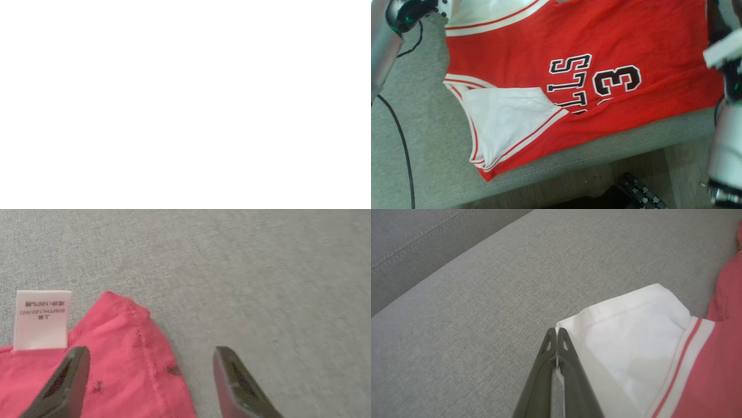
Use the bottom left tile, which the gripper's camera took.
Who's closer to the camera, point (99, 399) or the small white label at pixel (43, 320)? Depth-wise, of point (99, 399) and the small white label at pixel (43, 320), the nearer is point (99, 399).
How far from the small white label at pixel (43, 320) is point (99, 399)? The 3D distance between point (99, 399) and the small white label at pixel (43, 320) comes to 58 mm.
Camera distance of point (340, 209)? Along the camera's viewing axis, point (340, 209) is 237 mm out.
